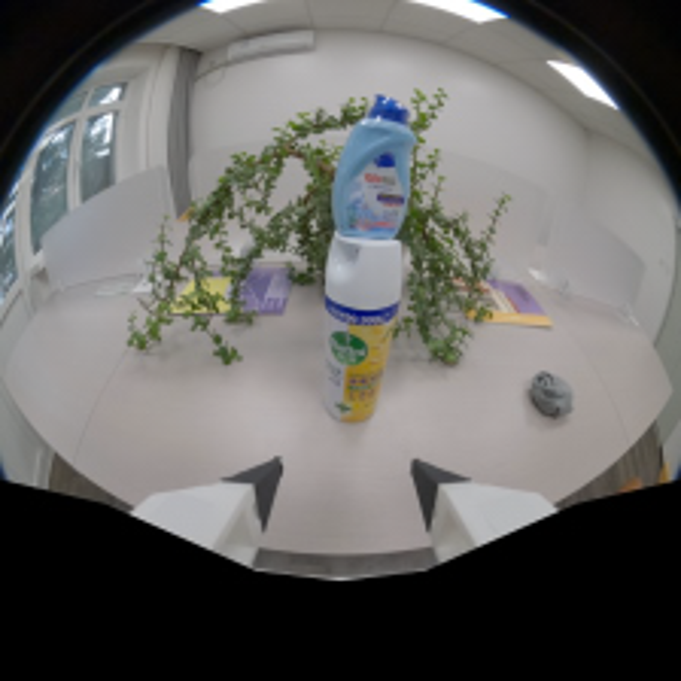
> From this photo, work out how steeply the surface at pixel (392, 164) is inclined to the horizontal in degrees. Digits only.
90
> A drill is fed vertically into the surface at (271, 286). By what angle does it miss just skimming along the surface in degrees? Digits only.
89
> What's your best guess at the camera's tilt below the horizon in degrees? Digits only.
41
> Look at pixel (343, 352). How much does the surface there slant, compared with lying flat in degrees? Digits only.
90
